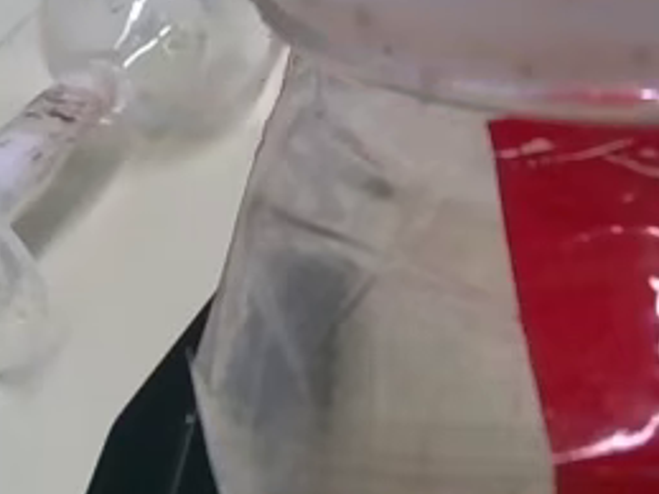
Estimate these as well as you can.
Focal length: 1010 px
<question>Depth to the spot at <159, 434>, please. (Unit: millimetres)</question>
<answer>Around 72 millimetres</answer>
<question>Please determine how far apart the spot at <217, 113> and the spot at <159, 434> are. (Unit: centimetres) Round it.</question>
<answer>Around 29 centimetres</answer>
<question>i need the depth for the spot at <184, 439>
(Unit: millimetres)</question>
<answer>Around 70 millimetres</answer>
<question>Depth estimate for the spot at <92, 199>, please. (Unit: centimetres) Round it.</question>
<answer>Around 32 centimetres</answer>
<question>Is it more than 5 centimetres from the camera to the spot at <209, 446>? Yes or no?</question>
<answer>Yes</answer>
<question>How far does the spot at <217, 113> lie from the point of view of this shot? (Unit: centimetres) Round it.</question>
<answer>Around 35 centimetres</answer>
